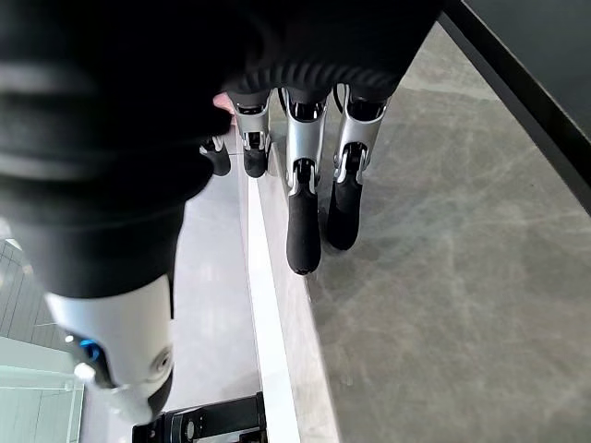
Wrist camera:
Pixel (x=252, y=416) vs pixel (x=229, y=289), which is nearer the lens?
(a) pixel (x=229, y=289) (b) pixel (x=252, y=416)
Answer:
(b) pixel (x=252, y=416)
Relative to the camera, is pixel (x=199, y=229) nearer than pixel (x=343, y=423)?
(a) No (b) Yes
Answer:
(a) No
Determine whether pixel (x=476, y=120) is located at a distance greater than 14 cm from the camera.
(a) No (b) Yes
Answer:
(b) Yes
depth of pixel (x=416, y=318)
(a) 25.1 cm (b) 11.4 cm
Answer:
(b) 11.4 cm
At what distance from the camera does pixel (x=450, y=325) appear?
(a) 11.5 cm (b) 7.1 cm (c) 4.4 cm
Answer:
(a) 11.5 cm
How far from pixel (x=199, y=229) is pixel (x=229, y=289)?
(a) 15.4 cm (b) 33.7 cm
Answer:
(a) 15.4 cm
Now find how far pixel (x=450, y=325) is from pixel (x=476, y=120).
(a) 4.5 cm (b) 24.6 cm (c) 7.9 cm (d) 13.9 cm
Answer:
(d) 13.9 cm
